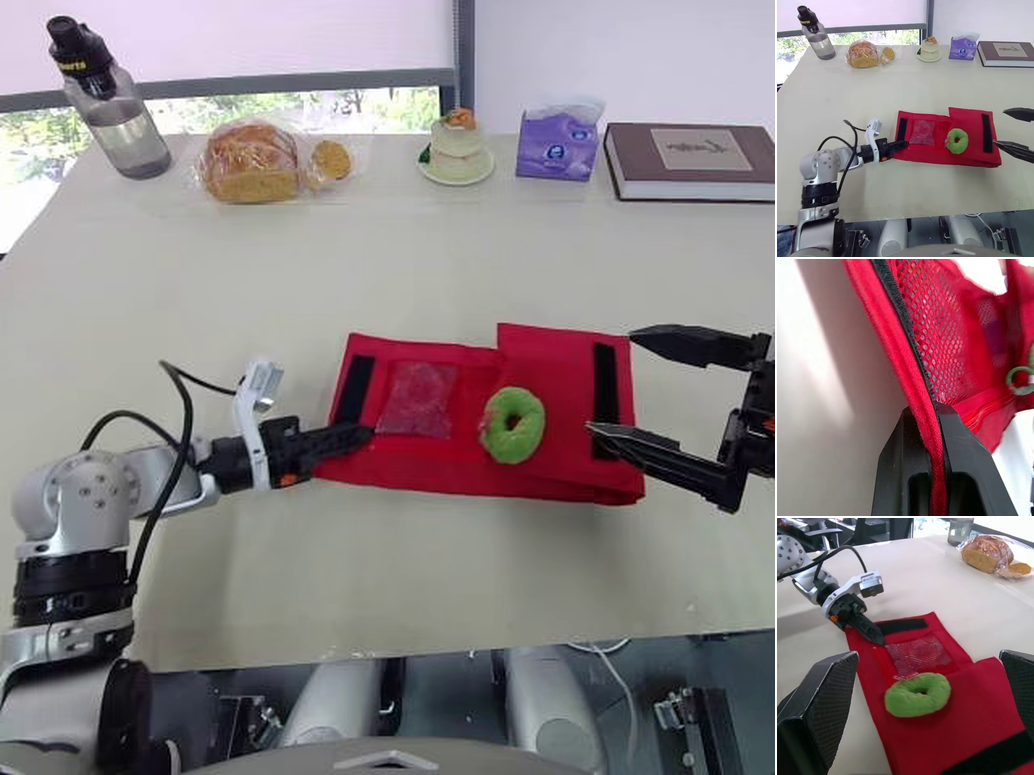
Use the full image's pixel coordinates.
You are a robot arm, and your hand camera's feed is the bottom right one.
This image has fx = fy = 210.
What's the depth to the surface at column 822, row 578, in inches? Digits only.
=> 14.6
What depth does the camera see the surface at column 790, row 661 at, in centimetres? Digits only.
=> 33.8
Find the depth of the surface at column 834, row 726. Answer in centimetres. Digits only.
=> 7.2
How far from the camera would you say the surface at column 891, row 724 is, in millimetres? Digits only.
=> 255
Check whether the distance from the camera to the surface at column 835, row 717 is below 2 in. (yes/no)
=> no
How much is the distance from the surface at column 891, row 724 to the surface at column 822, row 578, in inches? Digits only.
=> 11.0
